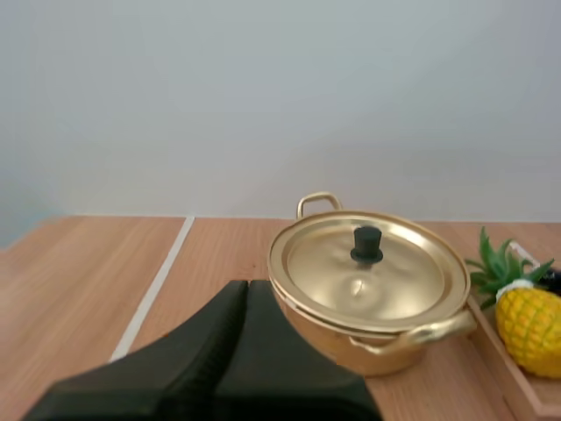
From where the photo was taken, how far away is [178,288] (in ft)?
1.504

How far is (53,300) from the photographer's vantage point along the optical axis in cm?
43.5

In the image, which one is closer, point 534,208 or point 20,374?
point 20,374

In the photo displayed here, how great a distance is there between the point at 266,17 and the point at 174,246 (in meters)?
0.363

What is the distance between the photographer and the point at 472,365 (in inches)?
13.36

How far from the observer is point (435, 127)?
0.487 metres

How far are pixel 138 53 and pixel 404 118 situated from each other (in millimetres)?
369

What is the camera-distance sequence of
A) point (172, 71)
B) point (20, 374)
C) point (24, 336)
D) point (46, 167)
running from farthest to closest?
1. point (46, 167)
2. point (172, 71)
3. point (24, 336)
4. point (20, 374)

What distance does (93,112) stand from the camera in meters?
0.479

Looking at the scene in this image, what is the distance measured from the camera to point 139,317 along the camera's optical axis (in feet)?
1.334

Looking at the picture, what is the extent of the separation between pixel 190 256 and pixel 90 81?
283mm

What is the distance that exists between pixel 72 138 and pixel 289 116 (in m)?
0.322

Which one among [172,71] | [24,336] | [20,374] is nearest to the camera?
[20,374]

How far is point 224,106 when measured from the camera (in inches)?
18.75

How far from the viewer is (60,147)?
1.659ft

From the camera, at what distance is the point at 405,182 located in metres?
0.537

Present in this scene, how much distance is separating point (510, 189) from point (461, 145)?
12.2cm

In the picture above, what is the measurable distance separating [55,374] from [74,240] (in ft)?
0.998

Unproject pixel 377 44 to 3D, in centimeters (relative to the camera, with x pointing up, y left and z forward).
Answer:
(20.8, -11.5, 42.9)

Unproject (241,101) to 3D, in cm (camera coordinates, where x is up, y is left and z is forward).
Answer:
(14.9, 6.2, 47.1)

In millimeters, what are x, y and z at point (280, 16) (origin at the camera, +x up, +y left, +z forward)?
(236, 8, 414)

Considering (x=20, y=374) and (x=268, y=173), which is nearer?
(x=20, y=374)

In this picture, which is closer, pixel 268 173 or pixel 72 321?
pixel 72 321
